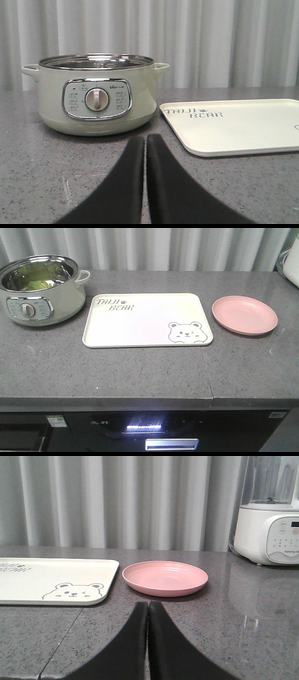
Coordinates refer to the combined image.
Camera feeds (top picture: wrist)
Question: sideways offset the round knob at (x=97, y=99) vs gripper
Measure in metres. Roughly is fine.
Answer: left 0.07

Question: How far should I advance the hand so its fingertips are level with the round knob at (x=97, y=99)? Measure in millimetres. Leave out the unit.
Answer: 303

